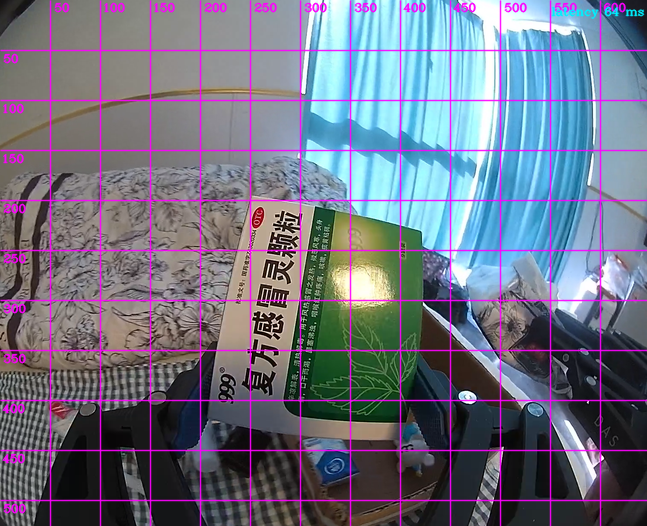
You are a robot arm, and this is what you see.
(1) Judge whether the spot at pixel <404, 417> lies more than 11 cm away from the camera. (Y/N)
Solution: N
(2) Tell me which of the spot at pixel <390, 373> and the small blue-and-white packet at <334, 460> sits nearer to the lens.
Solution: the spot at pixel <390, 373>
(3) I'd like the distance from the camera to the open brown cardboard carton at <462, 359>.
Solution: approximately 28.6 cm
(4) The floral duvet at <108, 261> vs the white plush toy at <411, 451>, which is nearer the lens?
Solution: the white plush toy
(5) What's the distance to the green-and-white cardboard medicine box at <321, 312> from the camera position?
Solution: approximately 9.2 cm
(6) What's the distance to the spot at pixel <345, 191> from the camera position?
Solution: approximately 92.2 cm
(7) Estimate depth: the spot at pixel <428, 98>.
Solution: approximately 138.5 cm
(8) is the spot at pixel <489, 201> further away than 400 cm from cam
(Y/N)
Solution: N
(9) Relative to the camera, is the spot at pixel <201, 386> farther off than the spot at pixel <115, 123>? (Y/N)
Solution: N
